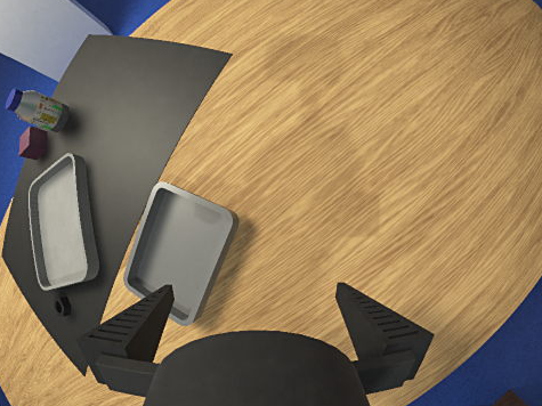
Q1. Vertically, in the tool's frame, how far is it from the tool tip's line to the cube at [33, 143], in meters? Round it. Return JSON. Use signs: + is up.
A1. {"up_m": 0.11}

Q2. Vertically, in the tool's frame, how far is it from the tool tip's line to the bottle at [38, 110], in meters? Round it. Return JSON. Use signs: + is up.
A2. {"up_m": 0.15}

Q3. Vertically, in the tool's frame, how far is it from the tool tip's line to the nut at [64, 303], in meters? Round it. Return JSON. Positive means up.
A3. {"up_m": -0.10}

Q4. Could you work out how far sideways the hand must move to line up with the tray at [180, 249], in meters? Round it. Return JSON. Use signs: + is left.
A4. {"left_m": 0.07}

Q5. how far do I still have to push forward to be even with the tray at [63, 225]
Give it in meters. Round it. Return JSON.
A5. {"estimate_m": 0.14}

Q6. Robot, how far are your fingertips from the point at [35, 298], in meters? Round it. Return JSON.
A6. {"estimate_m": 0.39}

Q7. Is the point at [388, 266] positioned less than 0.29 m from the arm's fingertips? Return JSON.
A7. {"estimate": true}

